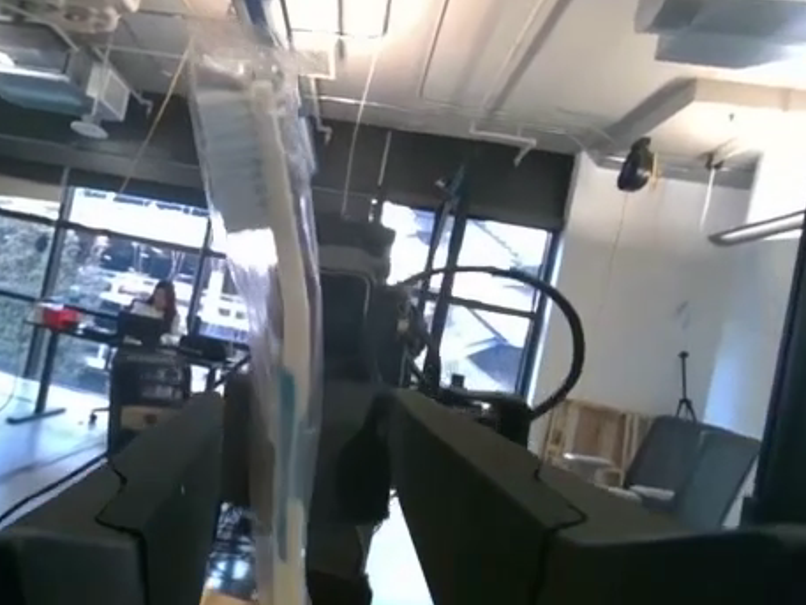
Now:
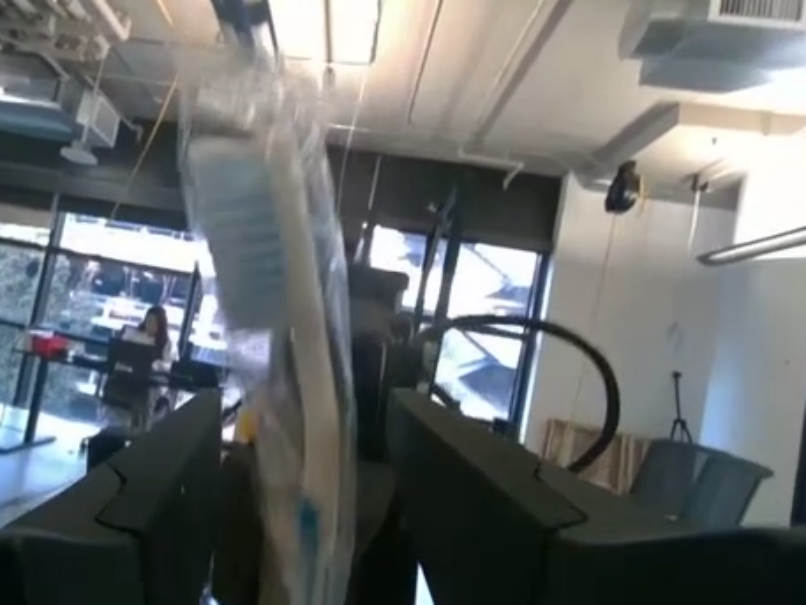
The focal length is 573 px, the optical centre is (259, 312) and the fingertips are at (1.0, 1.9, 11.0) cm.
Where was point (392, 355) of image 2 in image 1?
[374, 297]
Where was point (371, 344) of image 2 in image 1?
[353, 284]
